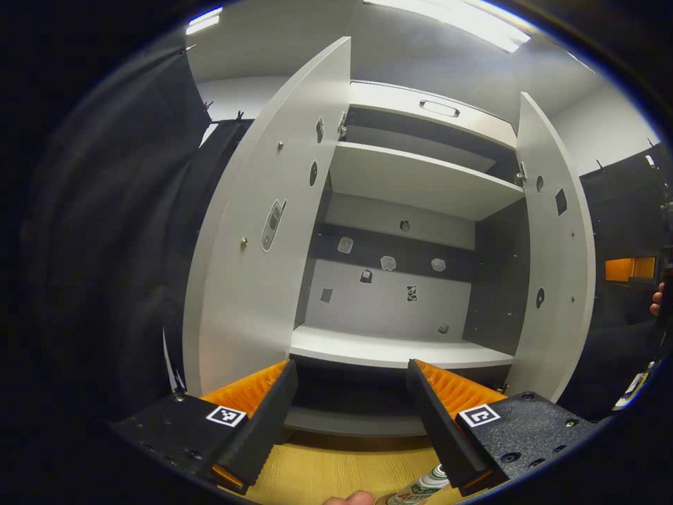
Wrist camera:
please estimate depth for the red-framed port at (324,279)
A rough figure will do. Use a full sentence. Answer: I don't see the red-framed port anywhere in the frame.
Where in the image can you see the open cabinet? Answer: (422,105)
